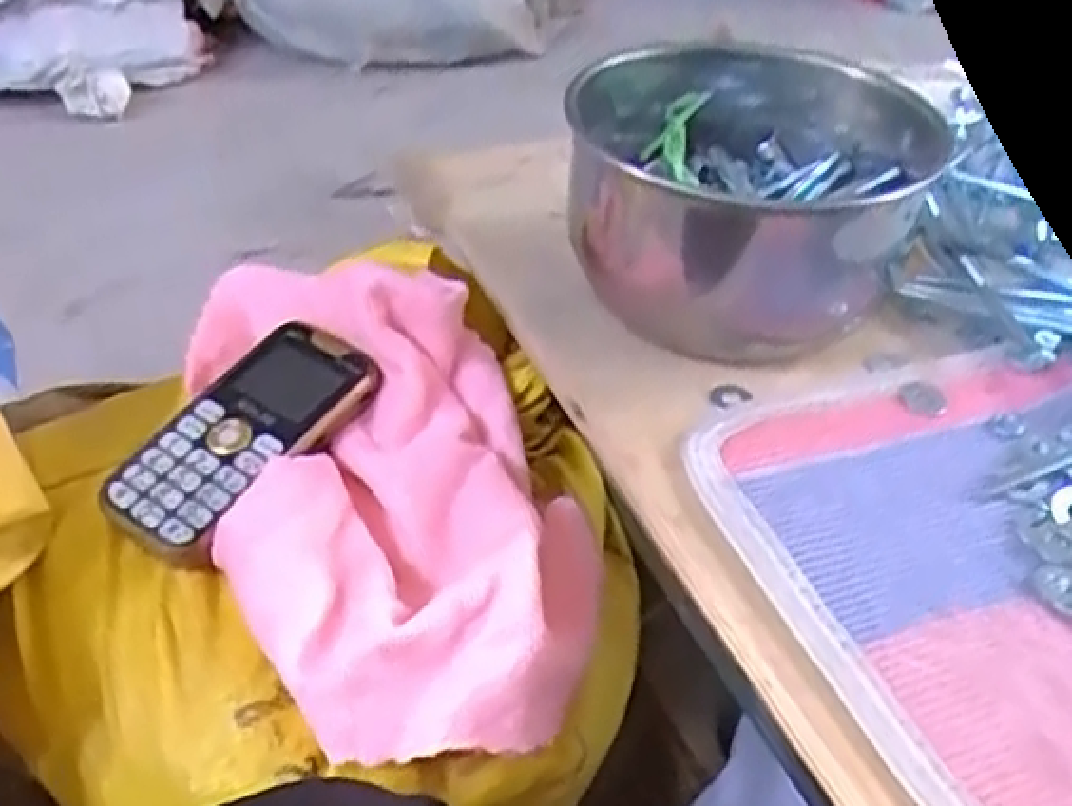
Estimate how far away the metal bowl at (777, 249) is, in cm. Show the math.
Edge pixels: (570, 161), (948, 161)
Physical size across the line of sight ≈ 17.5 cm
Size in the image = 948 - 570 = 378 px
Focal length ≈ 1120 px
Distance from the camera = focal length × physical size / size in the image = 1120 × 17.5 / 378 = 51.9 cm
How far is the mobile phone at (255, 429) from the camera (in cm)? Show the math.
Edge pixels: (341, 338), (139, 543)
Physical size across the line of sight ≈ 12.7 cm
Size in the image = √((341 - 139)² + (543 - 338)²) = 288 px
Distance from the camera = focal length × physical size / size in the image = 1120 × 12.7 / 288 = 49.4 cm
